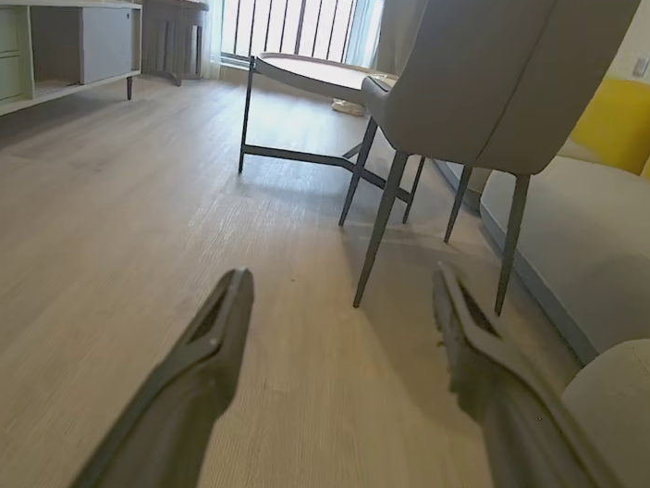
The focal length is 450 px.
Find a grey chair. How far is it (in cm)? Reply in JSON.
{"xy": [505, 41], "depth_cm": 86.1}
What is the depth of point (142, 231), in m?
1.284
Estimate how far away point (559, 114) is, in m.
0.957
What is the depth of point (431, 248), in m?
1.544
